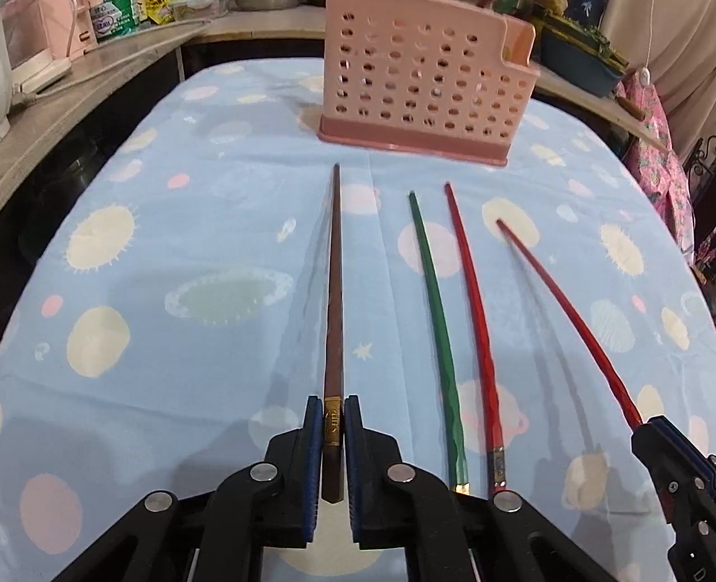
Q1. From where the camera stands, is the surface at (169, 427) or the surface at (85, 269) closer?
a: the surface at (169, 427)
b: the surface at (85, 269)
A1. a

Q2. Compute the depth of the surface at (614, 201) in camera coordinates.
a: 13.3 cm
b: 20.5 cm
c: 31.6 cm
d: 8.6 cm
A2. c

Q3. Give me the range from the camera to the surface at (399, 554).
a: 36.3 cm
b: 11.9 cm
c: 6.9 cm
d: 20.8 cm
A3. b

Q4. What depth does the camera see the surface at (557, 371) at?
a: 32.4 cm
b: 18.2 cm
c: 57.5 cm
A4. b

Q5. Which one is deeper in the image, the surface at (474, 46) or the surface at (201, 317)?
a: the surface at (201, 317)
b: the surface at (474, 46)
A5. b

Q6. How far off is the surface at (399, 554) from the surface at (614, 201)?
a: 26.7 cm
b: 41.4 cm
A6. b

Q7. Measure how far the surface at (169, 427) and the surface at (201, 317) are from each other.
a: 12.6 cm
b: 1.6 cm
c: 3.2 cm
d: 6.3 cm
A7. d

